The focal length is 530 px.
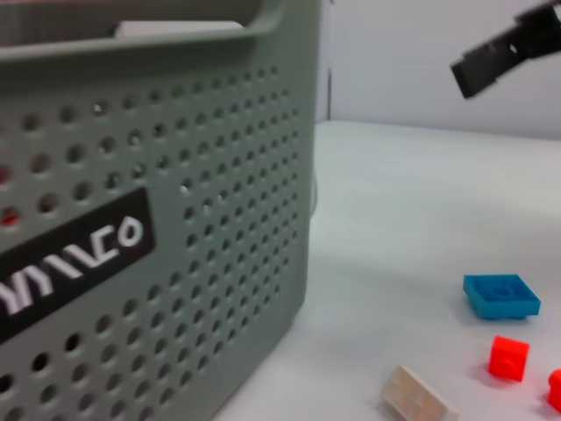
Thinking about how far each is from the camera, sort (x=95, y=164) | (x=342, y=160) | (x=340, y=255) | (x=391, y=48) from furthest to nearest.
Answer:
(x=391, y=48)
(x=342, y=160)
(x=340, y=255)
(x=95, y=164)

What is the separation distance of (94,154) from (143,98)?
0.92 inches

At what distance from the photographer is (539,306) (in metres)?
0.292

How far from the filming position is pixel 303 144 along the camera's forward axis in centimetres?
25.7

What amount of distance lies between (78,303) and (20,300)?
0.059 ft

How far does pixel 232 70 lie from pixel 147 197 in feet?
0.193

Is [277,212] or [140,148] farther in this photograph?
[277,212]

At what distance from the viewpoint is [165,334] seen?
183mm

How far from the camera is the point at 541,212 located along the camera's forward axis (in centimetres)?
44.6

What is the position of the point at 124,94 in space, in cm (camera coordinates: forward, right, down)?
(14.9, -4.2, -3.3)

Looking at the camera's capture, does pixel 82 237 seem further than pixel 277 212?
No

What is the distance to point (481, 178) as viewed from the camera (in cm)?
53.2

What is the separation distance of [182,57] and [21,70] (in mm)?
58

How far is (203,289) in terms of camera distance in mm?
199

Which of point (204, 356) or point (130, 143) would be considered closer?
point (130, 143)

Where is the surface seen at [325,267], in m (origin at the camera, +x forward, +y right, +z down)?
(0.363, 0.034, 0.037)

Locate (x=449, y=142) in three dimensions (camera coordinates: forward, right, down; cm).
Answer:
(67.0, 21.7, -8.9)

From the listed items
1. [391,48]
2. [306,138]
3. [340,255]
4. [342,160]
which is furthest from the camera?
[391,48]

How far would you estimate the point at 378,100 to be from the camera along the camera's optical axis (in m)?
0.785

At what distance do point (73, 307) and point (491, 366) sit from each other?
7.75 inches

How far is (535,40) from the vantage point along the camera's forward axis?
25.3 centimetres

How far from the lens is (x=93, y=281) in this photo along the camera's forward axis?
5.96 inches

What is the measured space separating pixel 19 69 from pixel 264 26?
0.098 metres
